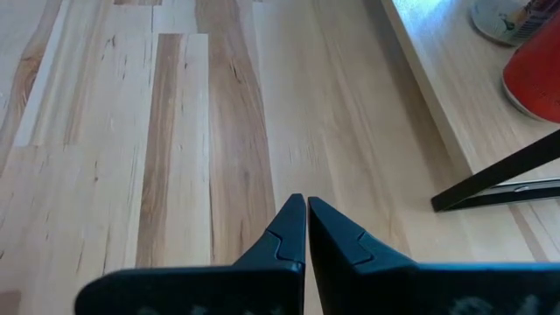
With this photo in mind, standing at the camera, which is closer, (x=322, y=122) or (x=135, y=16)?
(x=322, y=122)

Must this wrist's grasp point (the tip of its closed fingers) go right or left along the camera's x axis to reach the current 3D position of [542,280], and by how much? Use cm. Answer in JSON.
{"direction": "right", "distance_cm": 2.1}

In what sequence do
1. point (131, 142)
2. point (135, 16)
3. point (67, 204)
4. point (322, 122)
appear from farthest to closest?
point (135, 16) → point (322, 122) → point (131, 142) → point (67, 204)

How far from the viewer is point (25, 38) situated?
23.6cm

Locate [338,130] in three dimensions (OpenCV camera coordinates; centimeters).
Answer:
(4.3, -2.2, 23.0)

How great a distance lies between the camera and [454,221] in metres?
0.204

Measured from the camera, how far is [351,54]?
273mm

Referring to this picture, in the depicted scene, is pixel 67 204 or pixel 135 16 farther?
pixel 135 16

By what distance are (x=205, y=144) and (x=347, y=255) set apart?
168 millimetres

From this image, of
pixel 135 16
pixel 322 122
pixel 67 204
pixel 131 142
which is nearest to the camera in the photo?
pixel 67 204

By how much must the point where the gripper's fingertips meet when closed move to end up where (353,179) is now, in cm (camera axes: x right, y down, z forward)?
(4.0, -0.3, 10.2)

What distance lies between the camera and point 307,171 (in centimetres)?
21.0

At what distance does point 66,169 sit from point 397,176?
23.6 centimetres

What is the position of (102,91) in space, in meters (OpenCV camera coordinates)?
(-0.143, -0.053, 0.221)

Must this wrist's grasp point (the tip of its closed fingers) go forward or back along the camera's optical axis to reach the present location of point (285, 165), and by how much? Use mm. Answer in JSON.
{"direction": "forward", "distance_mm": 101}

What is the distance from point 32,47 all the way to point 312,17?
9.86 inches

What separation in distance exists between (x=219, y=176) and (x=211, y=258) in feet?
0.182

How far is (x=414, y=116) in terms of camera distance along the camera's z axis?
246 millimetres

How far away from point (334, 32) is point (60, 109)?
247mm

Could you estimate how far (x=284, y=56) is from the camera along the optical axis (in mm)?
261

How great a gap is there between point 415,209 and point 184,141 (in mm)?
177

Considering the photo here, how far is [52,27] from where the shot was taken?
9.64 inches

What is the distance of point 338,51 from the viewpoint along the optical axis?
0.894 ft

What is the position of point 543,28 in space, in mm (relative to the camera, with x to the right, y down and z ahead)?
(166, -83, 180)

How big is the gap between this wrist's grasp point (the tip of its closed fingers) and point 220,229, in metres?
0.095

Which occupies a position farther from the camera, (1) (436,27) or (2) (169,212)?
(1) (436,27)

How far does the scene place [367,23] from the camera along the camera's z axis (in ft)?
0.974
